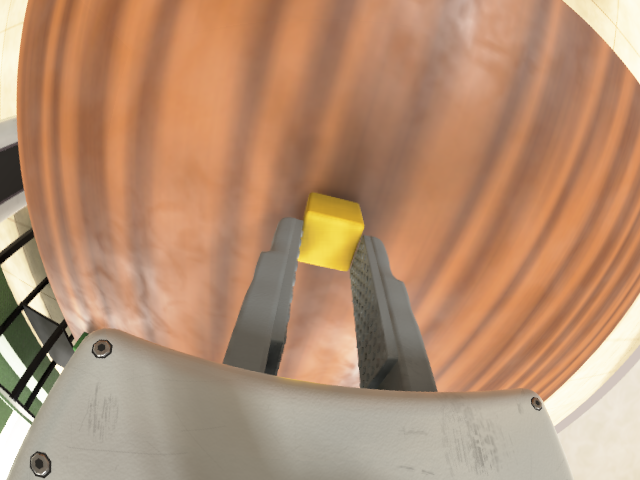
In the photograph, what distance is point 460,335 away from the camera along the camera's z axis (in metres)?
0.20

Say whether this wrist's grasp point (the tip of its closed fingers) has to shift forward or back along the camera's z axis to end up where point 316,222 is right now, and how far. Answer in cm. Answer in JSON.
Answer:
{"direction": "back", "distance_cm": 1.9}

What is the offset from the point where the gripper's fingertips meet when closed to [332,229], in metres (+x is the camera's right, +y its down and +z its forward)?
(0.002, -0.001, -0.017)

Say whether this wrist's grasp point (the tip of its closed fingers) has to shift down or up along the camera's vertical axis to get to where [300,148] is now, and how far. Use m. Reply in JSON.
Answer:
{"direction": "up", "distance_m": 0.043}

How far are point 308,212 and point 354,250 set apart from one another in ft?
0.10

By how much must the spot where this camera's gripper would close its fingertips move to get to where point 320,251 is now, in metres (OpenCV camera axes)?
(-0.004, 0.009, -0.011)

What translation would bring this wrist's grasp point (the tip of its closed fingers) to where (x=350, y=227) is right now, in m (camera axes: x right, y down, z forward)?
(0.010, -0.002, -0.018)

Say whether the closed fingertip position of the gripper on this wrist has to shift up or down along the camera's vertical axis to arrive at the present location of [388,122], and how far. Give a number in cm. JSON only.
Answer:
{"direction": "up", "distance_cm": 5.5}

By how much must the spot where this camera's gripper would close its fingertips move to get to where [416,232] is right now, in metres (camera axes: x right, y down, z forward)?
(0.053, -0.001, 0.013)

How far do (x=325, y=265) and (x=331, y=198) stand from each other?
0.116 ft

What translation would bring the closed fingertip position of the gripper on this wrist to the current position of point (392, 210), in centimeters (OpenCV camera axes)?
(3.7, -1.3, 0.7)

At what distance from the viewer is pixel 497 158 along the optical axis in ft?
0.44

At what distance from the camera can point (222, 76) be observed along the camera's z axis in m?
0.12

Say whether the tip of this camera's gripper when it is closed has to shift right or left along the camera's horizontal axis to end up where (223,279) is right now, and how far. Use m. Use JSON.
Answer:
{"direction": "left", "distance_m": 0.069}

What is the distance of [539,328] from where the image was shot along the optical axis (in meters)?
0.21

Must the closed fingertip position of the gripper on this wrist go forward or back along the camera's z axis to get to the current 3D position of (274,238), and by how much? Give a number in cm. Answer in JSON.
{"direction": "back", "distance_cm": 3.6}

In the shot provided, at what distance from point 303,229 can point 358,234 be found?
0.03 metres

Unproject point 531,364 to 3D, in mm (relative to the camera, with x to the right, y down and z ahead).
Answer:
(244, 144, 238)

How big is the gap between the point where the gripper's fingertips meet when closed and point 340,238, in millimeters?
17

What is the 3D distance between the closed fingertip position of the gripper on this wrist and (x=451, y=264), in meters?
0.09
